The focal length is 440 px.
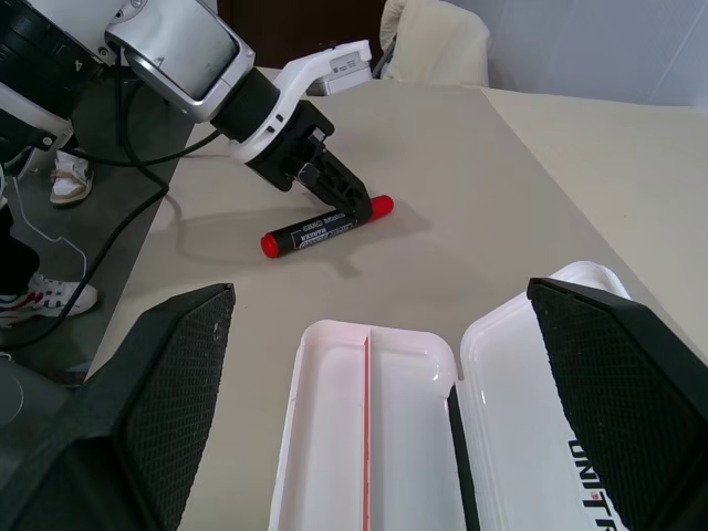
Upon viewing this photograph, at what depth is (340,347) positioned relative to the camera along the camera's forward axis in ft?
0.911

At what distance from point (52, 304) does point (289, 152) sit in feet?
3.344

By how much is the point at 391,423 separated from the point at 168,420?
196 millimetres

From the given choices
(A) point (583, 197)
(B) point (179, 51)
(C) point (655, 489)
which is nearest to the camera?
(C) point (655, 489)

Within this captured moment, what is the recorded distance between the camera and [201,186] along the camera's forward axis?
39.2 cm

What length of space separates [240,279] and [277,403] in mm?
104

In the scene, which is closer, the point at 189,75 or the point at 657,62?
the point at 189,75

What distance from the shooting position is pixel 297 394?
24.8cm

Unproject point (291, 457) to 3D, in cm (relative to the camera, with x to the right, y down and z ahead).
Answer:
(-2.9, 9.9, 22.3)

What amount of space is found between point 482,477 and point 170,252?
0.839 ft

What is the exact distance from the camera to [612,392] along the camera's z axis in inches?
2.84

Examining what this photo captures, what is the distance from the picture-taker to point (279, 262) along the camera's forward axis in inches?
12.98

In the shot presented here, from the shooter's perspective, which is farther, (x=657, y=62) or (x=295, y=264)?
(x=657, y=62)

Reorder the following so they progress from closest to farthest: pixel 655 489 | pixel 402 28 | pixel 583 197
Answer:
pixel 655 489, pixel 583 197, pixel 402 28

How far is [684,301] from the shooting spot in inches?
14.21

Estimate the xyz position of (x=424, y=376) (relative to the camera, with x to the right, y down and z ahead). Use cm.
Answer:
(4.7, 6.9, 26.9)

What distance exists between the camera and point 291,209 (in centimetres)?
38.0

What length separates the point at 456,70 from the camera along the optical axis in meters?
1.049

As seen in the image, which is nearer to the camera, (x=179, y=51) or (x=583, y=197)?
(x=179, y=51)

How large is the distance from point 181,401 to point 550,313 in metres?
0.076

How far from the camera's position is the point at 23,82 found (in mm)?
245

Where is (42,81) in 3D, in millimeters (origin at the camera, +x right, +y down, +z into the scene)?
(-176, -106, 249)
